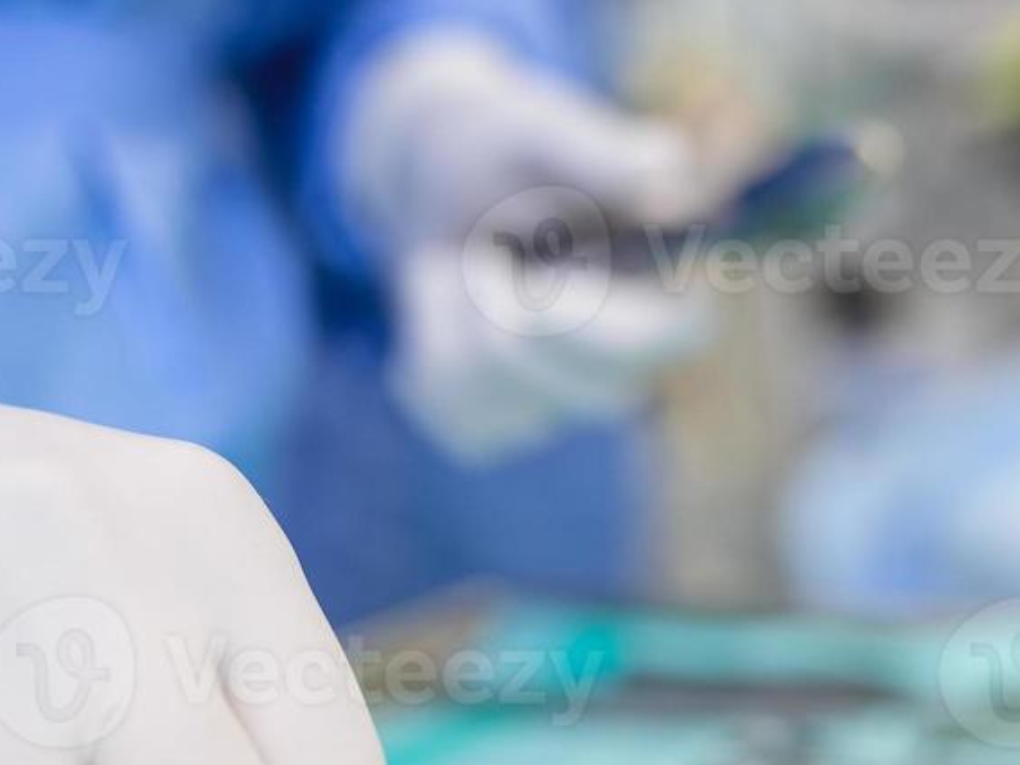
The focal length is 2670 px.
<question>How do point (35, 209) and the white latex glove near (471, 232) compare, which is closer to the camera?</question>
<answer>point (35, 209)</answer>
<question>How do point (938, 681) and point (38, 638) compare, which is closer to the camera?</question>
<answer>point (38, 638)</answer>
<question>How far into the scene is point (128, 257), counting from the camera?</question>
<answer>roughly 627 mm</answer>
<question>How far apart are point (938, 681) and the white latex glove near (471, 232) in real space, point to point?</question>
<answer>roughly 177 mm</answer>
